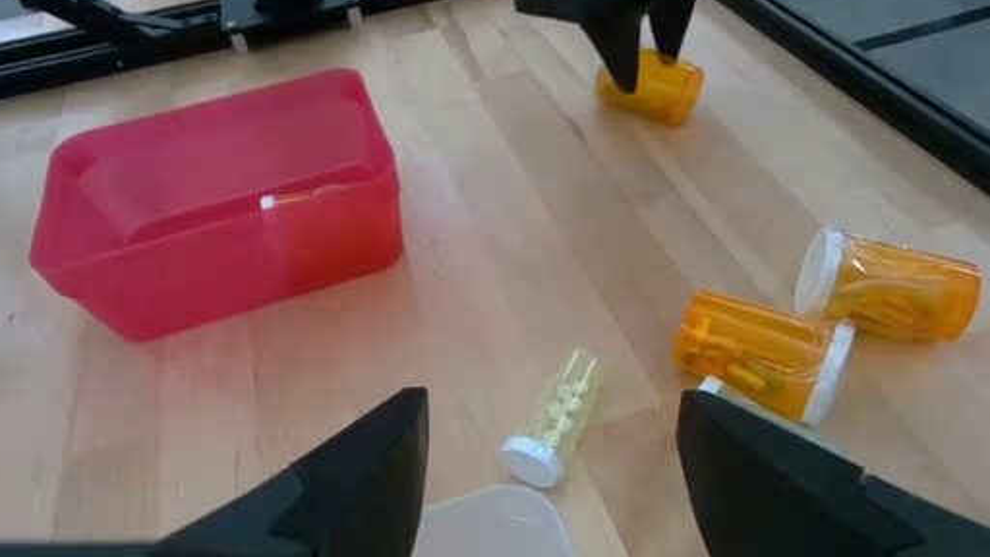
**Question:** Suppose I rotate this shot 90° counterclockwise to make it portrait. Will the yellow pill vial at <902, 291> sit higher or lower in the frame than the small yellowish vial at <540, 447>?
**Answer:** higher

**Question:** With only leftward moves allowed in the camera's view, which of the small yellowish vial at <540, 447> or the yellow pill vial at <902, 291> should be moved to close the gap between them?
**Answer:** the yellow pill vial

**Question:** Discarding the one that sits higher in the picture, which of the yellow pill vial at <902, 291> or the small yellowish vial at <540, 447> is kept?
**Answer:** the small yellowish vial

